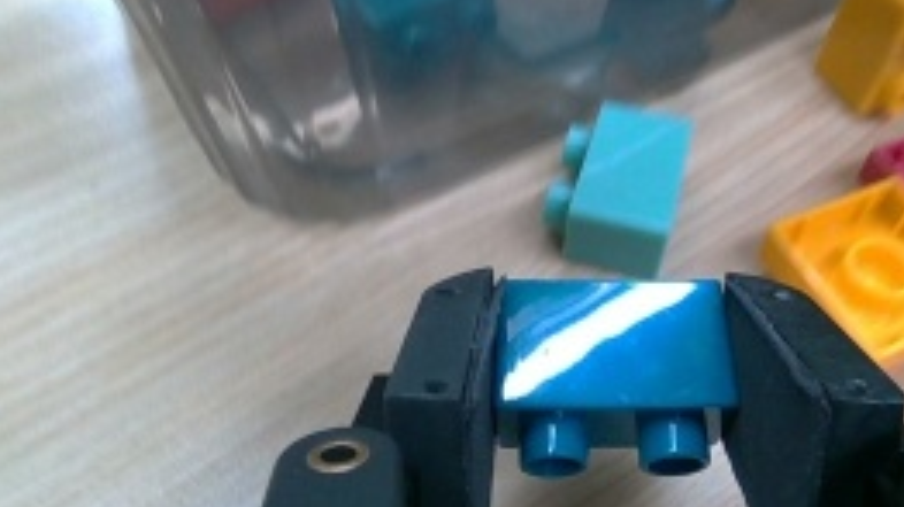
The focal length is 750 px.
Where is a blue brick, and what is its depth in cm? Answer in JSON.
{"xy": [608, 212], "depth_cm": 13.8}
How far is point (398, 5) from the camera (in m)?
0.112
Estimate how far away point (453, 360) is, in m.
0.076
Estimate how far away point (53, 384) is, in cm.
13.0
